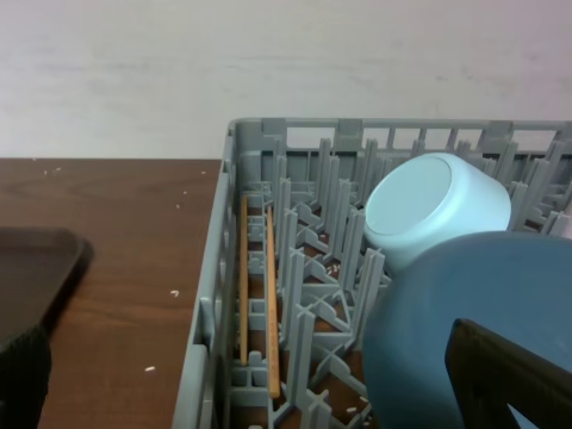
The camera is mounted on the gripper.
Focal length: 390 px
Prompt: Nearer to camera: the plain off-white wall at pixel (112,72), or the spot at pixel (38,342)?
Response: The spot at pixel (38,342).

Prompt: Quick one: depth of the spot at pixel (210,319), in m?
Response: 0.205 meters.

Prompt: Are the camera and the spot at pixel (190,371) separated by more than 0.29 meters? (Y/N)
Response: N.

Prompt: What depth would a depth sensor at the camera report for the spot at pixel (294,165), in m?
Response: 0.512 meters.

Prompt: The spot at pixel (43,300) or the spot at pixel (395,160), which one's closer?
Response: The spot at pixel (43,300).

